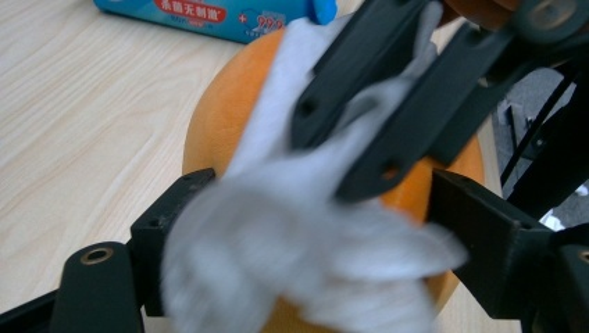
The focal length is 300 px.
Query: Of the round orange fruit at (229, 110) and the spot at pixel (45, 255), which one is farther from the camera?
Result: The spot at pixel (45, 255).
Query: i need the depth for the spot at pixel (88, 160)
Result: 178 mm.
Query: Identify whichever of the spot at pixel (503, 274) and the spot at pixel (121, 165) lies farther from the camera.
Result: The spot at pixel (121, 165).
